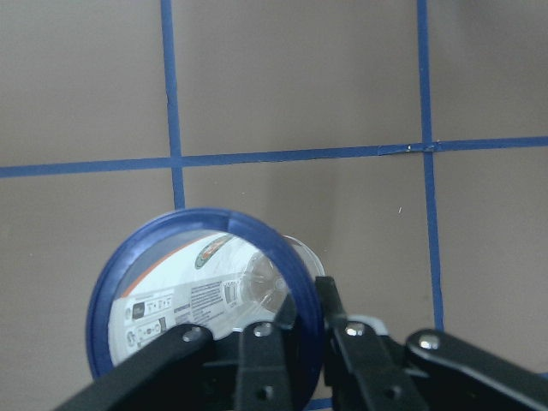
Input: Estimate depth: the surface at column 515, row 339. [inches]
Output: 16
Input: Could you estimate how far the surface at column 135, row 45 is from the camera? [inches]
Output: 15
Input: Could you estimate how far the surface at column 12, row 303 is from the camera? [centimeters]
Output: 36
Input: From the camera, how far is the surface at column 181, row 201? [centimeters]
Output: 37
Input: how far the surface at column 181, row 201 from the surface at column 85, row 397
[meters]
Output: 0.29
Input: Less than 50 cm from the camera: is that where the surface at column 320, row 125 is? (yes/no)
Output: yes
